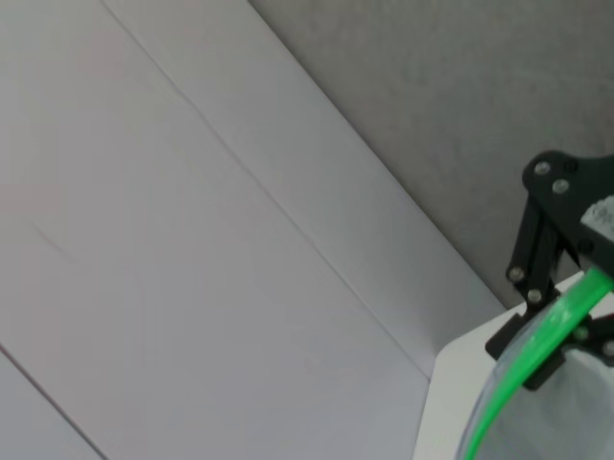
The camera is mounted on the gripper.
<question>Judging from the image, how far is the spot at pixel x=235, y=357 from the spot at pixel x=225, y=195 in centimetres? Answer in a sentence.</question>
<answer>They're about 19.7 cm apart.</answer>
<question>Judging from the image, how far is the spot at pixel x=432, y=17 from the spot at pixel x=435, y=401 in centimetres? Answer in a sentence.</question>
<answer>They're about 51.7 cm apart.</answer>
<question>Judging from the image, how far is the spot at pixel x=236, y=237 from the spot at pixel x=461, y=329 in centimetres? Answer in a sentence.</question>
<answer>They're about 43.2 cm apart.</answer>
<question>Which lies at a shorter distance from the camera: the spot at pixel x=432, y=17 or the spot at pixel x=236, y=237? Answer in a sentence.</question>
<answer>That would be the spot at pixel x=236, y=237.</answer>
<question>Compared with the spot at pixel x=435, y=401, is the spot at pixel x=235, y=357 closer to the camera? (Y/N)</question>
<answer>Y.</answer>
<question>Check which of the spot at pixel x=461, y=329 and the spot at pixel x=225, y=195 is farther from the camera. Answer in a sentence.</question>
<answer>I think the spot at pixel x=461, y=329.</answer>
